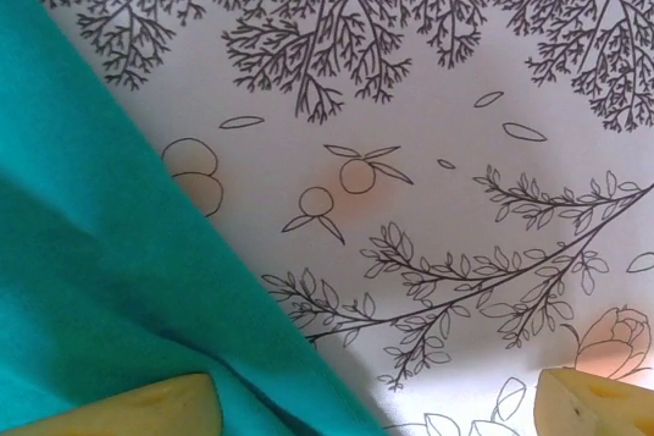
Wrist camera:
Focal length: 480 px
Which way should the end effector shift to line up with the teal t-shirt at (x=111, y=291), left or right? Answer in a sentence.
In the photo, the teal t-shirt is found to the left of the gripper.
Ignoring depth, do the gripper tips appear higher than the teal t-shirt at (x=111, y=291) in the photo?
No.
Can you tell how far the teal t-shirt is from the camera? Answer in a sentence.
The camera is separated from the teal t-shirt by 85 mm.
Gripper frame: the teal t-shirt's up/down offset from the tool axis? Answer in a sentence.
The gripper's vertical error to the teal t-shirt, expressed in its own frame, is 23 mm up.
